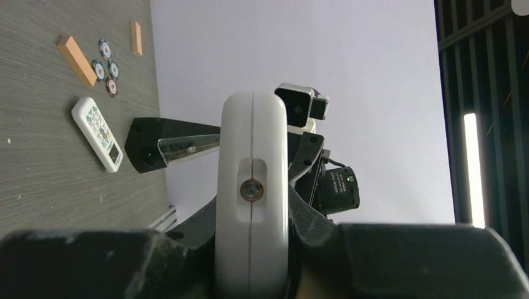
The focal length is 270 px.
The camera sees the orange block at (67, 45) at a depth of thirty-eight centimetres.
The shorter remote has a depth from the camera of forty centimetres.
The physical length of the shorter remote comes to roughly thirteen centimetres.
